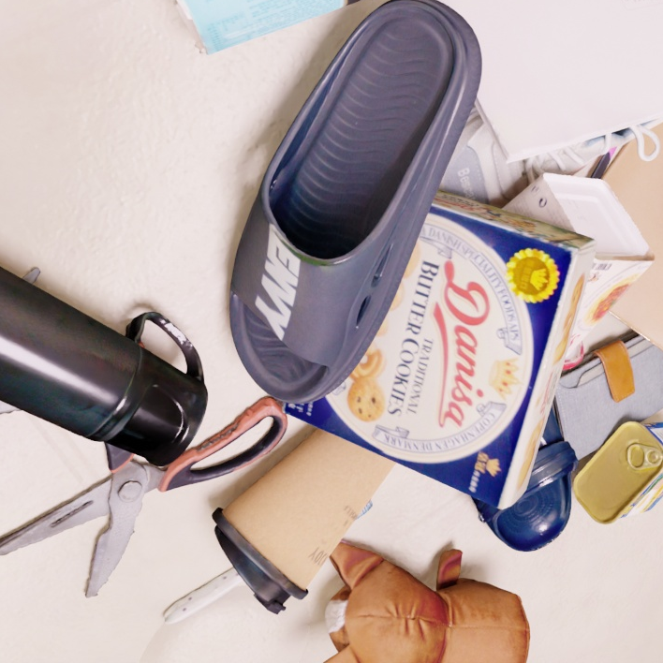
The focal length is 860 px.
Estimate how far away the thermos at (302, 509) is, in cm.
64.6
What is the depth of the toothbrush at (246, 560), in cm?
69.6
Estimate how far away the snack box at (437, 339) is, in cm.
57.5
